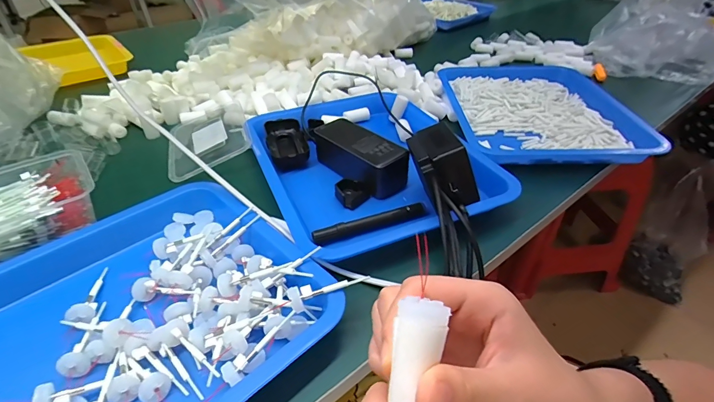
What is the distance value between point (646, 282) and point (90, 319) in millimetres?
1557

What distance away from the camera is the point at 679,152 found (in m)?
1.452

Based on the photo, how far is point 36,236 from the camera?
0.376 m

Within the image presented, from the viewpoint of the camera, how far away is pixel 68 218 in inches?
15.12

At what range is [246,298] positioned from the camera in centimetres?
30.9

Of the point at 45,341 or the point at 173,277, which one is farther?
the point at 45,341

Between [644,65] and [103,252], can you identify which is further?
[644,65]

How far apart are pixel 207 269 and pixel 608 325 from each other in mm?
1304

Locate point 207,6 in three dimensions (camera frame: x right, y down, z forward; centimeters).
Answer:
(-35.3, -45.8, 89.5)

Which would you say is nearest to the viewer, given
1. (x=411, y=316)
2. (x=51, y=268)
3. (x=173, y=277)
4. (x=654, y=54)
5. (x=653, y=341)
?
(x=411, y=316)

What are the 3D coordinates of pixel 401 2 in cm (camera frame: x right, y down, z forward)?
(9.4, -41.6, 79.5)

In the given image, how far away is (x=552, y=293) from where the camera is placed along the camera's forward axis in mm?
1254

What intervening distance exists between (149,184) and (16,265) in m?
0.167

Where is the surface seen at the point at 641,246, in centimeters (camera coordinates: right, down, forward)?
(97.0, 15.5, 128.9)

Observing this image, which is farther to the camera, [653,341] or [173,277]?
[653,341]

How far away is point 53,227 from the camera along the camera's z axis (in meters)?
0.381

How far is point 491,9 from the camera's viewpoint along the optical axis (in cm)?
111.3

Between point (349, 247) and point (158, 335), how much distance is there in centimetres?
18.0

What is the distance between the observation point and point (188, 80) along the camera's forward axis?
0.681 meters

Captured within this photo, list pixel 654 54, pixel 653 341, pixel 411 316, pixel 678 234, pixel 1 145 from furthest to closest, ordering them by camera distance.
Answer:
pixel 678 234 > pixel 653 341 > pixel 654 54 > pixel 1 145 > pixel 411 316

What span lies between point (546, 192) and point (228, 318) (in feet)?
1.546

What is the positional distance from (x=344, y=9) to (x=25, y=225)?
0.648 m

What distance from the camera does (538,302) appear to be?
1241mm
